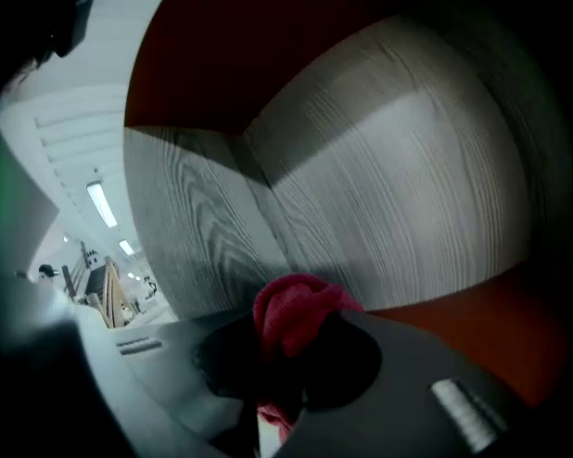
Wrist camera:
How much is the distance from the spot at pixel <356, 191> to the shelf @ <400, 178>? Looks like 3.9 centimeters.
How much is the distance from the spot at pixel <261, 304> to the spot at pixel <249, 203>? Looks like 9.2 centimeters.
How much is the distance from the spot at pixel <386, 312> to the spot at pixel <171, 248>? Looks like 20.1 centimeters.
How much is the distance from the spot at pixel <170, 293> to the spot at pixel <224, 197>? Looks like 8.3 centimeters.
